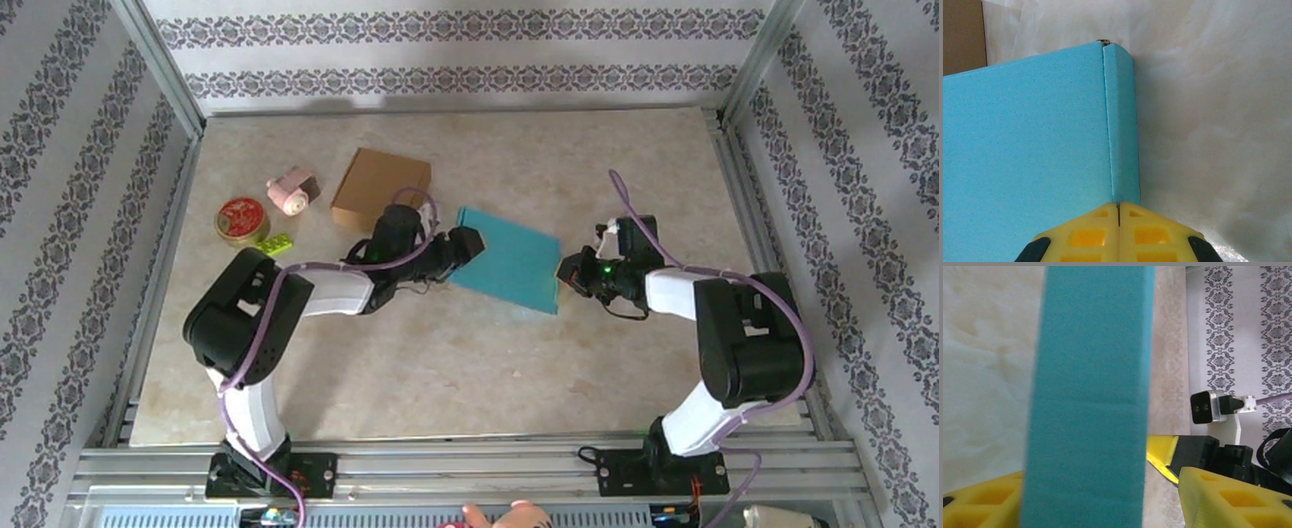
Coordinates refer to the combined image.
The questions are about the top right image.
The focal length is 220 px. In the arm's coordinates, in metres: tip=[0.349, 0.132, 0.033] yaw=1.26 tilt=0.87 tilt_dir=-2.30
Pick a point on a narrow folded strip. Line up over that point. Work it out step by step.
Narrow folded strip: pixel (1123, 120)
Where the gripper would land: (1154, 197)
Error right in the image ≈ -0.005 m
Error up in the image ≈ 0.041 m
Image right, in the arm's axes = (cos(yaw), sin(yaw)) = (cos(1.26), sin(1.26)) = (0.306, 0.952)
Image up, in the arm's axes = (-sin(yaw), cos(yaw)) = (-0.952, 0.306)
Move = error right * image right + error up * image up = -0.005 * (0.306, 0.952) + 0.041 * (-0.952, 0.306) = (-0.041, 0.008) m
Goal = tip + move = (0.349, 0.132) + (-0.041, 0.008) = (0.308, 0.140) m
Length of the move = sqrt((-0.041)^2 + 0.008^2) = 0.042 m
Lined up before moving (within 0.02 m)? 0.042 >= 0.02, so no
